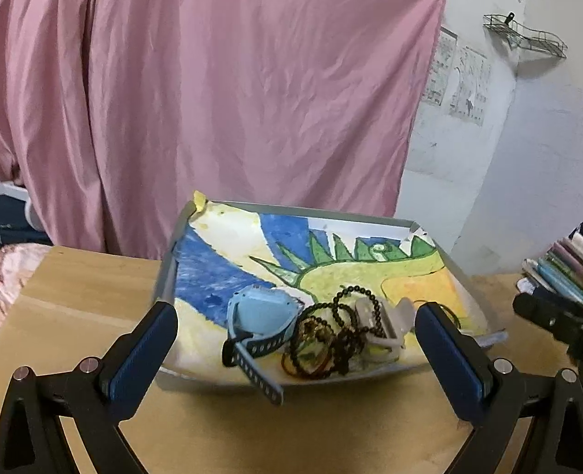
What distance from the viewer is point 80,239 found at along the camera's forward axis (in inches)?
22.39

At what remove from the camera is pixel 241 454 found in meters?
0.147

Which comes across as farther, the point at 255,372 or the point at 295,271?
the point at 295,271

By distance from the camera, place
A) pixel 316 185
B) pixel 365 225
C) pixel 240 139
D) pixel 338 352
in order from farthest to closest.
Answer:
pixel 316 185 > pixel 240 139 > pixel 365 225 > pixel 338 352

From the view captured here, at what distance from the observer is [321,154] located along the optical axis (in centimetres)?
76.9

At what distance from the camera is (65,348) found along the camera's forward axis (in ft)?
0.556

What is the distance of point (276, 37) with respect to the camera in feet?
1.922

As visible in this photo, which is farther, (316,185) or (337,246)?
(316,185)

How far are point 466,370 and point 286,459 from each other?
15.4 centimetres

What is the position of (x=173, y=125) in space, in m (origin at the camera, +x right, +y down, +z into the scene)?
(-0.333, -0.311, 0.700)

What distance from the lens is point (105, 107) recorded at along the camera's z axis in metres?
0.533

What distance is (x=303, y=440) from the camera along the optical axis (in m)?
0.165

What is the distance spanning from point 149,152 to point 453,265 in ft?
2.565

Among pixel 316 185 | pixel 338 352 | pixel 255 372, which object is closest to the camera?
pixel 255 372

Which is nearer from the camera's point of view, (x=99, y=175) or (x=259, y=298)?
(x=259, y=298)

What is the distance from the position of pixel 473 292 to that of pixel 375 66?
0.635 m

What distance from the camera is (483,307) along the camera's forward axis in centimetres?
28.3

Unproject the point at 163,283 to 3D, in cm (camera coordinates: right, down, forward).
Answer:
(-11.4, 4.3, 23.2)

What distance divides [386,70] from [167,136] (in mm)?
643

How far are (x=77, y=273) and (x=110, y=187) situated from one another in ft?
1.647

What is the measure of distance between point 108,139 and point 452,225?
128.8cm

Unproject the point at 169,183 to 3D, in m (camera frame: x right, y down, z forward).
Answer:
(-0.368, -0.158, 0.788)

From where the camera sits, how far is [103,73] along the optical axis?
1.593ft
